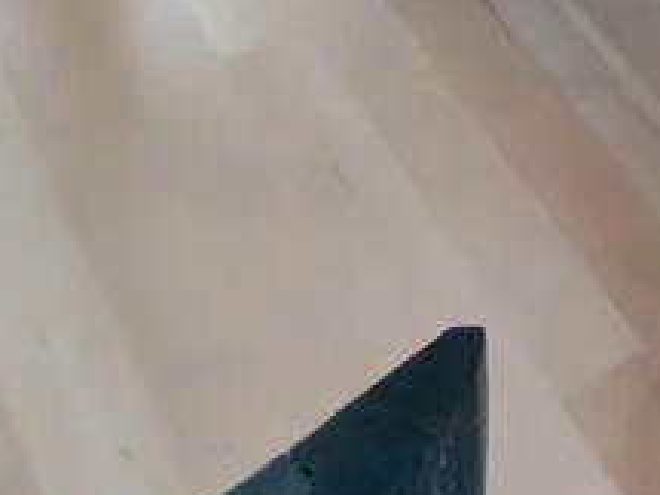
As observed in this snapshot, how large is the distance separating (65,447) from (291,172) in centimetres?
15.2

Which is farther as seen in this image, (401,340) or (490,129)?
(490,129)

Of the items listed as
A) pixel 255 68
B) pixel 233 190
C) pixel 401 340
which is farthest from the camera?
pixel 255 68

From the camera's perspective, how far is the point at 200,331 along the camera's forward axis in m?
0.435

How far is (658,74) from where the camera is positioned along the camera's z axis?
1.663 feet

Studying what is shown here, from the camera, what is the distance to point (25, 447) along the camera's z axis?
0.411 metres

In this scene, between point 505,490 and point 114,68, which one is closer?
point 505,490

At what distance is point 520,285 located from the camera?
43.8cm

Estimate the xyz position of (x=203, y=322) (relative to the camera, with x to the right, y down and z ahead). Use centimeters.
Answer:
(-4.9, 3.0, 43.7)

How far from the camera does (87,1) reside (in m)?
0.547

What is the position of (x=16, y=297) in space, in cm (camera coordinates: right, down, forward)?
(-12.4, 2.0, 44.9)

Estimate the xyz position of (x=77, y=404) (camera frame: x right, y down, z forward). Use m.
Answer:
(-0.093, 0.060, 0.420)

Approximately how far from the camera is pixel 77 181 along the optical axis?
1.581ft

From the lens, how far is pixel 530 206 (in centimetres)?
46.3

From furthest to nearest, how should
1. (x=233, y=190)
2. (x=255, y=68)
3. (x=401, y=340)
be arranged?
1. (x=255, y=68)
2. (x=233, y=190)
3. (x=401, y=340)

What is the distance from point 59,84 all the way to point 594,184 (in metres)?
0.261

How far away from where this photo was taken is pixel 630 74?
507mm

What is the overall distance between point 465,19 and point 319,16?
0.254ft

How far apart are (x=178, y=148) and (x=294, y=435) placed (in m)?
0.156

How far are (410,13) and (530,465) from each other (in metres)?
0.259

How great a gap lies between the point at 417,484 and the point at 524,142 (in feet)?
1.404

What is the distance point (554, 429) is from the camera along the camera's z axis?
40.0 cm
